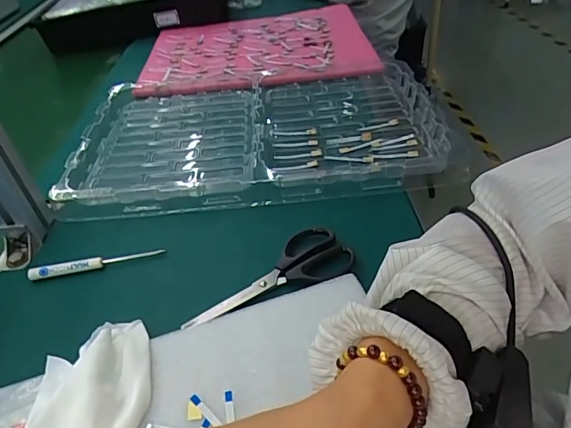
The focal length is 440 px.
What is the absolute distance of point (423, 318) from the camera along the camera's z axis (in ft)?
0.90

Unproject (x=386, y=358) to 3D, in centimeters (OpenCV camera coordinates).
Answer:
(5.6, 8.0, 24.1)

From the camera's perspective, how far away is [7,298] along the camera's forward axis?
1.391ft

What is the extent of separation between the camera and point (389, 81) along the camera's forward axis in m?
0.65

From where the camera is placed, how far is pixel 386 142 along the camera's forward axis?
551 mm

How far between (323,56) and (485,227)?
504 mm

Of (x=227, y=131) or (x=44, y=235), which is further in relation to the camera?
(x=227, y=131)

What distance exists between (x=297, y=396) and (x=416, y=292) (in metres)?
0.12

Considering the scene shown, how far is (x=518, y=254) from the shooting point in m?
0.32

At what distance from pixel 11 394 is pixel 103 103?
1.525 feet

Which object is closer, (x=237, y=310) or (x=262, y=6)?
(x=237, y=310)

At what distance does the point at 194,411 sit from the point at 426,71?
1.65 metres

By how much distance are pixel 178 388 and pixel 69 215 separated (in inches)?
10.84

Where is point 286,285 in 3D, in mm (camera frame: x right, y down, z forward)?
(1, 64, 391)

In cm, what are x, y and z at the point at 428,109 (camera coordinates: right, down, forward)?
(18.2, -13.2, 55.3)

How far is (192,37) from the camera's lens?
0.94 metres

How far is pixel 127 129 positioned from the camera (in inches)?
25.49

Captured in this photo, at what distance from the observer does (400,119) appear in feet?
1.91

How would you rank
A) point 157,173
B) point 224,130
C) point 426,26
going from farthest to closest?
point 426,26
point 224,130
point 157,173

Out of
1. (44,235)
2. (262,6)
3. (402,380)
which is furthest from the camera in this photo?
(262,6)

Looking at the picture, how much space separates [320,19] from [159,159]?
45.2 centimetres

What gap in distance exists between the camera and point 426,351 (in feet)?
0.77

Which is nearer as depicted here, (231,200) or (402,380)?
(402,380)
